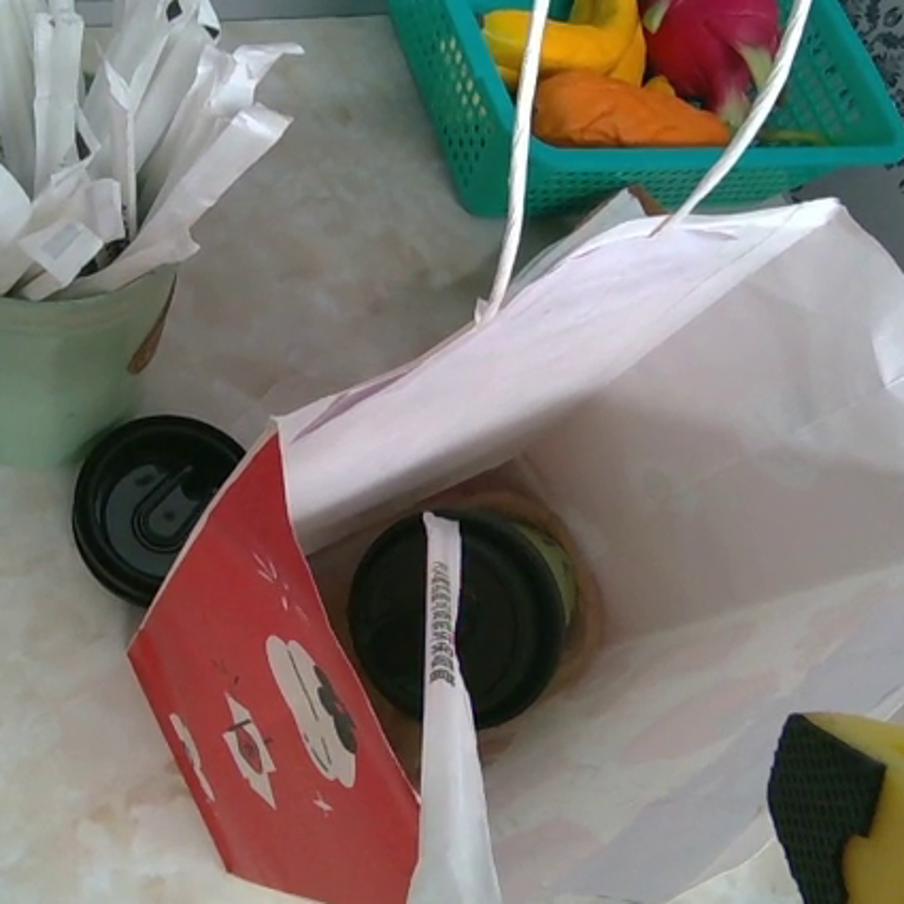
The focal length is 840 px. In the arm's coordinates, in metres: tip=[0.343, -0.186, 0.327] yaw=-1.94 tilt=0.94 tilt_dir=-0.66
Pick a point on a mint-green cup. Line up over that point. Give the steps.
Mint-green cup: at (26, 381)
Where the gripper would land: (95, 805)
Offset right in the image ≈ -0.053 m
Offset up in the image ≈ 0.147 m
Image right, in the arm's axes = (cos(yaw), sin(yaw)) = (cos(-1.94), sin(-1.94)) = (-0.361, -0.933)
Image up, in the arm's axes = (-sin(yaw), cos(yaw)) = (0.933, -0.361)
Move = offset right · image right + offset up · image up = -0.053 · (-0.361, -0.933) + 0.147 · (0.933, -0.361) = (0.156, -0.004) m
Target = tip + move = (0.343, -0.186) + (0.156, -0.004) = (0.499, -0.190) m
Distance to move = √(0.156² + (-0.004)²) = 0.156 m
Lined up before the move (within 0.02 m)? 0.156 ≥ 0.02, so no
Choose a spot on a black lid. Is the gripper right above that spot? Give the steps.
Black lid: at (154, 473)
Where the gripper would land: (95, 805)
Offset right in the image ≈ 0.007 m
Offset up in the image ≈ 0.148 m
Image right, in the arm's axes = (cos(yaw), sin(yaw)) = (cos(-1.94), sin(-1.94)) = (-0.361, -0.933)
Image up, in the arm's axes = (-sin(yaw), cos(yaw)) = (0.933, -0.361)
Move = offset right · image right + offset up · image up = 0.007 · (-0.361, -0.933) + 0.148 · (0.933, -0.361) = (0.136, -0.060) m
Target = tip + move = (0.343, -0.186) + (0.136, -0.060) = (0.479, -0.246) m
Distance to move = √(0.136² + (-0.060)²) = 0.149 m
Lined up (within 0.02 m)? 0.149 ≥ 0.02, so no
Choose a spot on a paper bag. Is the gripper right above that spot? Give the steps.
Paper bag: at (792, 488)
Where the gripper would land: (95, 805)
Offset right in the image ≈ 0.216 m
Offset up in the image ≈ 0.107 m
Image right, in the arm's axes = (cos(yaw), sin(yaw)) = (cos(-1.94), sin(-1.94)) = (-0.361, -0.933)
Image up, in the arm's axes = (-sin(yaw), cos(yaw)) = (0.933, -0.361)
Move = offset right · image right + offset up · image up = 0.216 · (-0.361, -0.933) + 0.107 · (0.933, -0.361) = (0.022, -0.240) m
Target = tip + move = (0.343, -0.186) + (0.022, -0.240) = (0.365, -0.426) m
Distance to move = √(0.022² + (-0.240)²) = 0.241 m
Lined up (within 0.02 m)? 0.241 ≥ 0.02, so no
